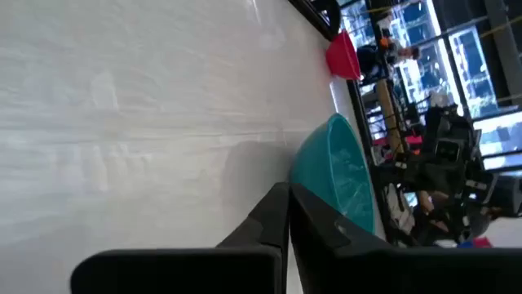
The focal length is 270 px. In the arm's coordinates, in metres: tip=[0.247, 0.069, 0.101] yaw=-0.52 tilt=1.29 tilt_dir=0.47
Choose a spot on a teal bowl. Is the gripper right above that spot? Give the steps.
Teal bowl: pixel (342, 176)
Going straight down, the gripper lands at: (152, 224)
Gap right in the picture ~ 0.233 m
Gap up in the picture ~ 0.121 m
Picture right, in the arm's axes = (cos(yaw), sin(yaw)) = (cos(-0.52), sin(-0.52)) = (0.868, -0.497)
Picture up, in the arm's axes = (-sin(yaw), cos(yaw)) = (0.497, 0.868)
Move = gap right * picture right + gap up * picture up = 0.233 * (0.868, -0.497) + 0.121 * (0.497, 0.868) = (0.262, -0.011) m
Target = tip + move = (0.247, 0.069) + (0.262, -0.011) = (0.509, 0.058) m
Distance to move = sqrt(0.262**2 + (-0.011)**2) = 0.262 m
Lined up (within 0.02 m)? 0.262 >= 0.02, so no
